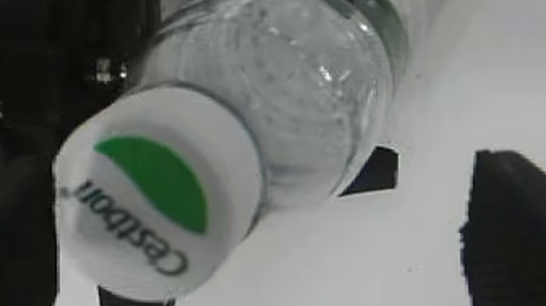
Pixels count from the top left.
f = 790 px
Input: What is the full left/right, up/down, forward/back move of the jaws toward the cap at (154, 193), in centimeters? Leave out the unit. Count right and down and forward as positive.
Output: (-1.6, -0.5, -0.2)
